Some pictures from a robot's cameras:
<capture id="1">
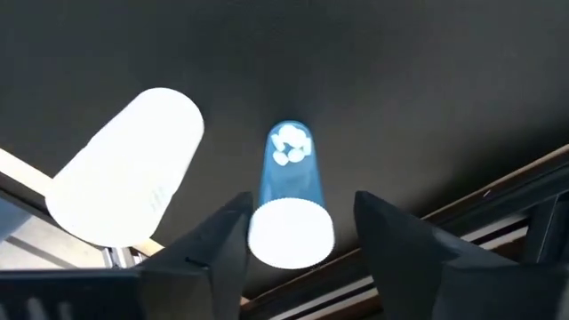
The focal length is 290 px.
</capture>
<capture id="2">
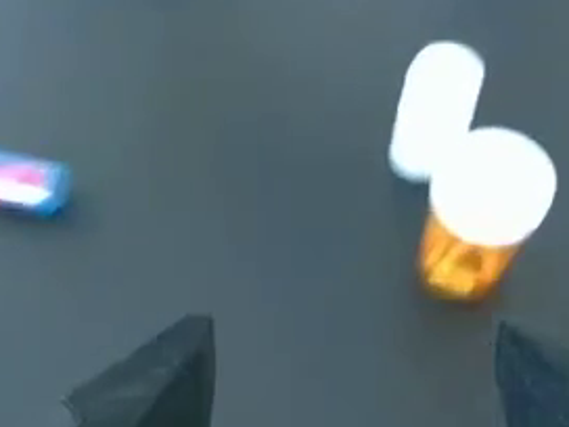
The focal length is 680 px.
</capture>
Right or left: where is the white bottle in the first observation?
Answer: left
